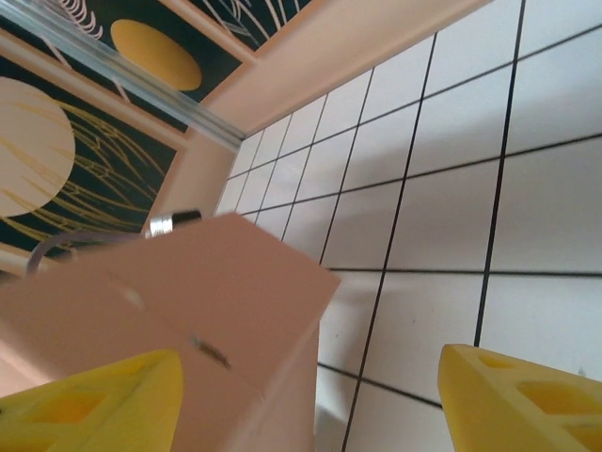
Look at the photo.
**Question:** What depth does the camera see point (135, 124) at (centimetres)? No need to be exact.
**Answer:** about 79 centimetres

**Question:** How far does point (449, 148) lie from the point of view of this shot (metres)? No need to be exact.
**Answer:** about 0.35 metres

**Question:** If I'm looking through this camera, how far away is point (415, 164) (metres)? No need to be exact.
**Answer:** about 0.38 metres

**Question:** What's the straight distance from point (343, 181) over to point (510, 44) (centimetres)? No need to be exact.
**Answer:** about 22 centimetres

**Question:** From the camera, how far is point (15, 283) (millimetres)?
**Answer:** about 134 millimetres

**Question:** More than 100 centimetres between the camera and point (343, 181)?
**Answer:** no

